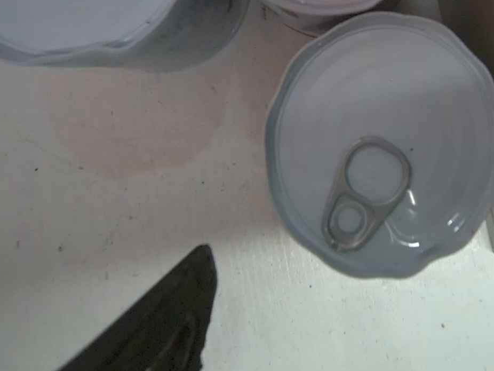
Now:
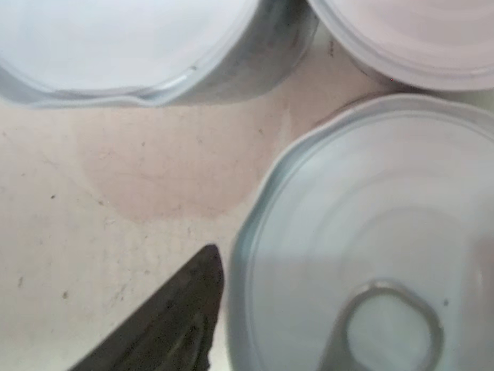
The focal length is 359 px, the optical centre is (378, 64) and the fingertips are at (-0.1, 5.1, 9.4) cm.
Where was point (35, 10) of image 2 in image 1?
out of view
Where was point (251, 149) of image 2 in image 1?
[206, 104]
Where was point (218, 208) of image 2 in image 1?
[185, 156]
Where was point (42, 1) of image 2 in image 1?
out of view
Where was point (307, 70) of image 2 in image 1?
[245, 33]
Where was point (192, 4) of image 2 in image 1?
out of view
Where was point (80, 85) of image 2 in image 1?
[60, 46]
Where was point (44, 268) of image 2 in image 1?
[37, 230]
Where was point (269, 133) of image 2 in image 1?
[220, 89]
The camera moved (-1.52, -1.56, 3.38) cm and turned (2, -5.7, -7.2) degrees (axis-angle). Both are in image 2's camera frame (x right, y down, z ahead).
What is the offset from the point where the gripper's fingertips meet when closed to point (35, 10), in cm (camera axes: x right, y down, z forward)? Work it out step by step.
Match in image 1: out of view, so can't triangulate
Depth: about 7.4 cm
Right of the camera = (x - centre x) * depth / focal length = (35 - 378) * 7.4 / 359 = -7.1 cm
Down from the camera = (y - centre y) * depth / focal length = (10 - 64) * 7.4 / 359 = -1.1 cm
Offset = (right, down, depth) - fingertips = (-7.1, -1.1, 7.4) - (-0.1, 5.1, 9.4) = (-7.0, -6.2, -2.0) cm
If I closed now, would that point be between the fingertips? no
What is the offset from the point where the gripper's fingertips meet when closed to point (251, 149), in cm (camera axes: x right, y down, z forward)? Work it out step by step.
Match in image 1: (206, 104)
Lens distortion: small
Without the rotation = (206, 104) rotated by (-2, 5.7, 7.2) degrees = (243, 96)
Disparity in y = 96 - 149 = -53 px
Pixels from centre = 96 - 64 = 32 px
Depth = (focal length * move down - pixels from centre * move ahead) / disparity = (359 * (-1.56) - 32 * 3.38) / (-53) = (-560.04 - 108.16) / (-53) = -668.2 / (-53) = 12.6 cm
Right of the camera: about -4.5 cm
Down from the camera: about 2.8 cm
Offset = (right, down, depth) - fingertips = (-4.5, 2.8, 12.6) - (-0.1, 5.1, 9.4) = (-4.4, -2.3, 3.2) cm
If I closed now, would that point be between the fingertips? no
